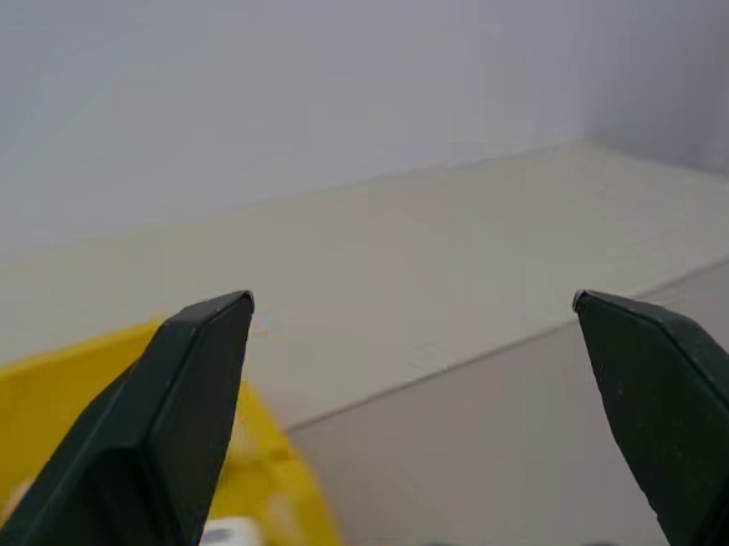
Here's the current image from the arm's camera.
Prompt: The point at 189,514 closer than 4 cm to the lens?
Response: no

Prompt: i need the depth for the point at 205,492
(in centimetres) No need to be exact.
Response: 7 cm

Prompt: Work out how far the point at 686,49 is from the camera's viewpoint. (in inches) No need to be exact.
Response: 33 in

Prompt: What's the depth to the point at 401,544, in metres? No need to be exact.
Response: 0.21 m

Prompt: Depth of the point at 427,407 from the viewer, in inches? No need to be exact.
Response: 11 in

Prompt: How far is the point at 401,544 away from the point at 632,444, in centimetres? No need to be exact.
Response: 16 cm

